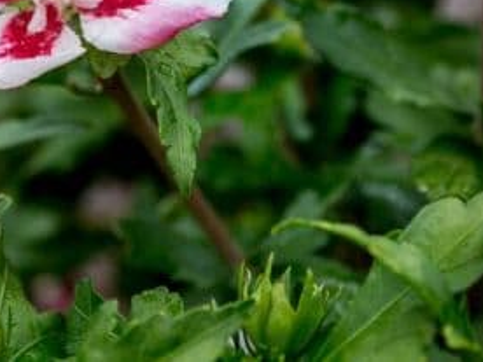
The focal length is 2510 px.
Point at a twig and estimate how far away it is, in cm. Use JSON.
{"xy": [161, 161], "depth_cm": 58.2}
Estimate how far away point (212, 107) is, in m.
0.649
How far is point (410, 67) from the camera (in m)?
0.638
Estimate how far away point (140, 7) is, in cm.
53.6
